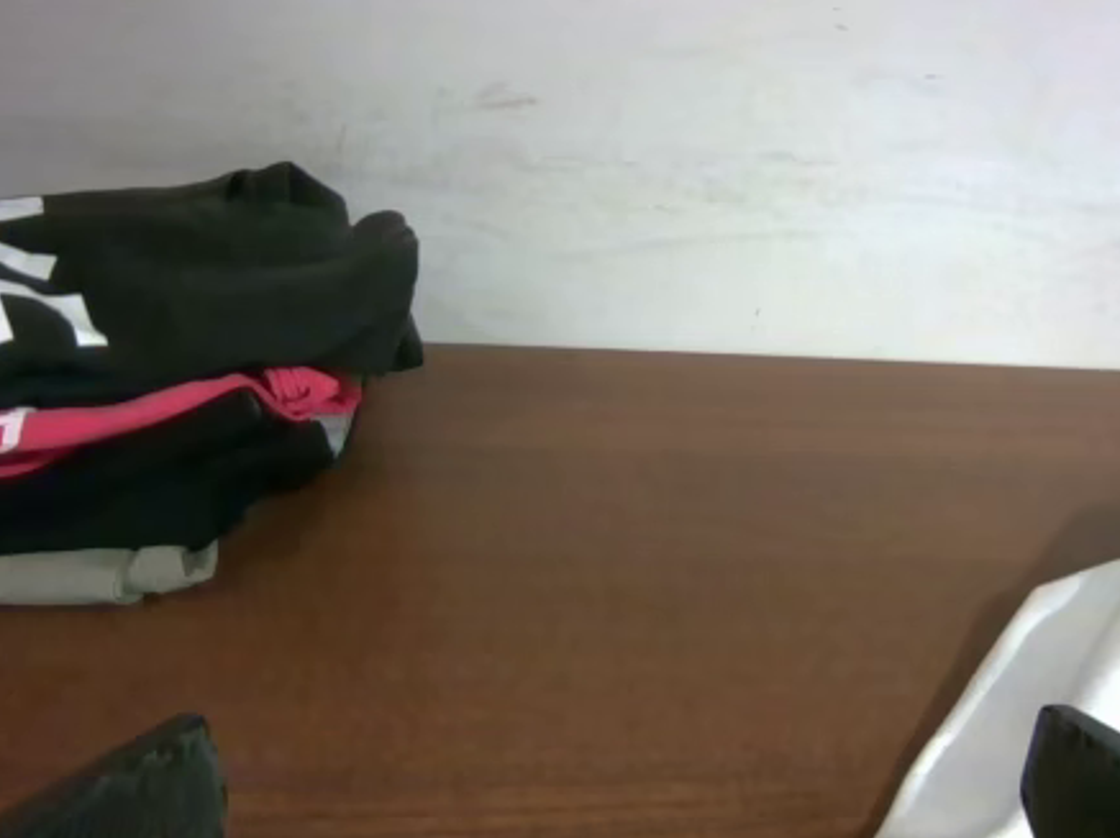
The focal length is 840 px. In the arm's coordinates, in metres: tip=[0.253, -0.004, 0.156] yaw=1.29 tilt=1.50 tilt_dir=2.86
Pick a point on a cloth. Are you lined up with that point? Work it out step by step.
Cloth: pixel (106, 575)
Going straight down, the gripper lands: below the image
Error right in the image: about -0.209 m
Error up in the image: about 0.206 m
Image right, in the arm's axes = (cos(yaw), sin(yaw)) = (cos(1.29), sin(1.29)) = (0.277, 0.961)
Image up, in the arm's axes = (-sin(yaw), cos(yaw)) = (-0.961, 0.277)
Move = error right * image right + error up * image up = -0.209 * (0.277, 0.961) + 0.206 * (-0.961, 0.277) = (-0.256, -0.144) m
Target = tip + move = (0.253, -0.004) + (-0.256, -0.144) = (-0.003, -0.148) m
Length of the move = sqrt((-0.256)^2 + (-0.144)^2) = 0.294 m
Lined up (within 0.02 m)? 0.294 >= 0.02, so no
